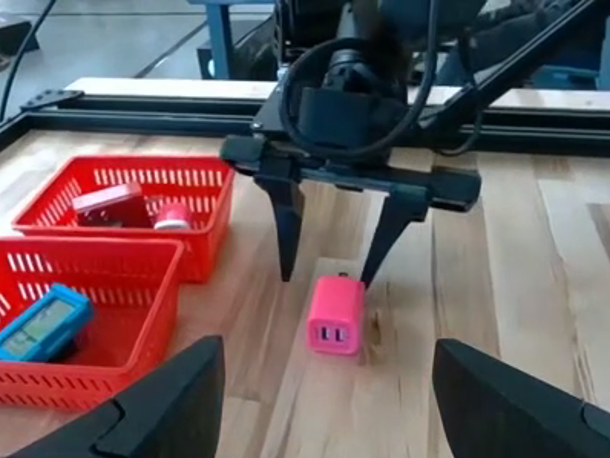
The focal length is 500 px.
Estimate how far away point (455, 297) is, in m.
0.358
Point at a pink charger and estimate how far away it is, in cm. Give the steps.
Position in the image: (336, 299)
Endpoints: (332, 352), (339, 274)
Size in the image = sqrt((339 - 332)^2 + (352 - 274)^2) = 78 px
Actual size ≈ 5.2 cm
Distance from the camera = focal length * actual size / size in the image = 500 * 5.2 / 78 = 33.3 cm
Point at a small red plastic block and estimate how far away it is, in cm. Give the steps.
Position in the image: (109, 207)
Endpoints: (72, 205), (146, 205)
Size in the image = 146 - 72 = 74 px
Actual size ≈ 5.7 cm
Distance from the camera = focal length * actual size / size in the image = 500 * 5.7 / 74 = 38.5 cm
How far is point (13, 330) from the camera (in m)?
0.309
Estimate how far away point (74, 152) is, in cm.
57.6
